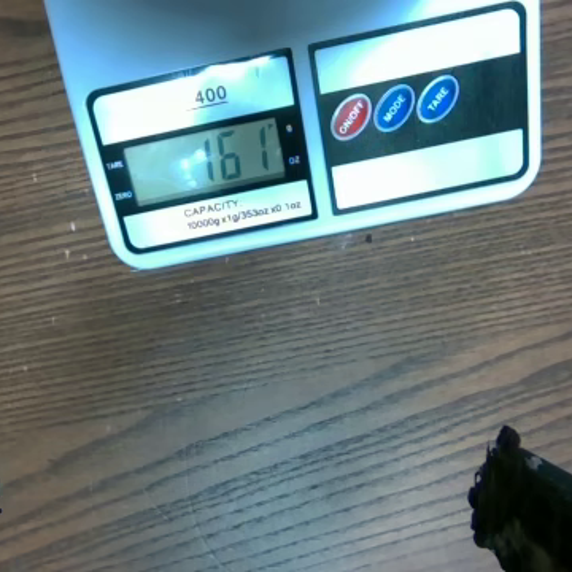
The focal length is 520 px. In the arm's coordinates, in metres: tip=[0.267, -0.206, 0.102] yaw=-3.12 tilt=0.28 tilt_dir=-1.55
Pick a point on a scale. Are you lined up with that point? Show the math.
Scale: pixel (420, 181)
Where the gripper would land: (245, 323)
Offset right in the image ≈ 0.060 m
Offset up in the image ≈ 0.055 m
Image right, in the arm's axes = (cos(yaw), sin(yaw)) = (cos(-3.12), sin(-3.12)) = (-1.000, -0.022)
Image up, in the arm's axes = (-sin(yaw), cos(yaw)) = (0.022, -1.000)
Move = offset right × image right + offset up × image up = 0.060 × (-1.000, -0.022) + 0.055 × (0.022, -1.000) = (-0.059, -0.056) m
Target = tip + move = (0.267, -0.206) + (-0.059, -0.056) = (0.208, -0.262) m
Length of the move = √((-0.059)² + (-0.056)²) = 0.081 m
Lined up (within 0.02 m)? 0.081 ≥ 0.02, so no
